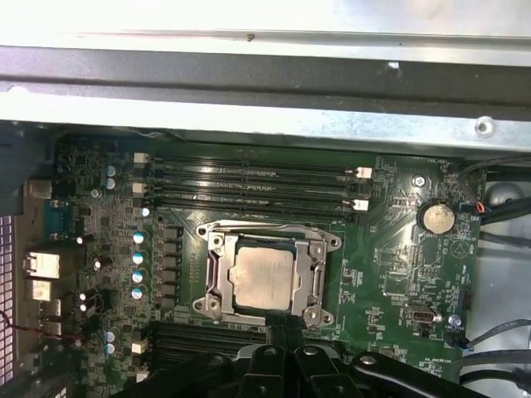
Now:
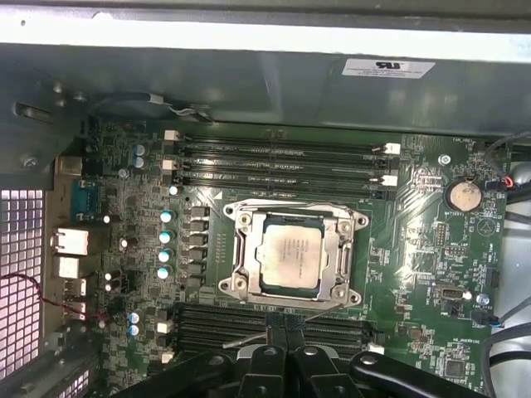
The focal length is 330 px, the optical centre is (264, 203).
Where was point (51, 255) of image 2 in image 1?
[23, 279]
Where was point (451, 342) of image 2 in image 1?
[423, 361]
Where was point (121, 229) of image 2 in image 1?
[95, 248]
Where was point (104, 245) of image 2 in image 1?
[80, 265]
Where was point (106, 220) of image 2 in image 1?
[79, 242]
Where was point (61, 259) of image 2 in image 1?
[34, 282]
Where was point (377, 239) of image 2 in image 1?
[349, 260]
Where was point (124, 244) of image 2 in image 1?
[98, 265]
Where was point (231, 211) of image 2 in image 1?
[203, 231]
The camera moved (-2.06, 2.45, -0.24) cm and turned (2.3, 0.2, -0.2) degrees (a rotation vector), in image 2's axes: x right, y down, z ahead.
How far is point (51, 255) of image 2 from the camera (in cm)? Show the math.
In image 1: (23, 279)
Lens distortion: small
With the camera's turn undone = (23, 279) rotated by (-2.3, -0.2, 0.2) degrees = (18, 292)
Disparity in y = 292 - 255 = 37 px
Pixels from centre = 292 - 203 = 89 px
Depth = (focal length × move down - pixels from centre × move ahead) / disparity = (330 × 2.45 - 89 × (-0.24)) / 37 = (808.5 - (-21.36)) / 37 = 829.86 / 37 = 22.4 cm
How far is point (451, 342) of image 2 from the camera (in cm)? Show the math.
In image 1: (423, 361)
Lens distortion: small
With the camera's turn undone = (423, 361) rotated by (-2.3, -0.2, 0.2) degrees = (424, 378)
Disparity in y = 378 - 342 = 36 px
Pixels from centre = 378 - 203 = 175 px
Depth = (focal length × move down - pixels from centre × move ahead) / disparity = (330 × 2.45 - 175 × (-0.24)) / 36 = (808.5 - (-42)) / 36 = 850.5 / 36 = 23.6 cm
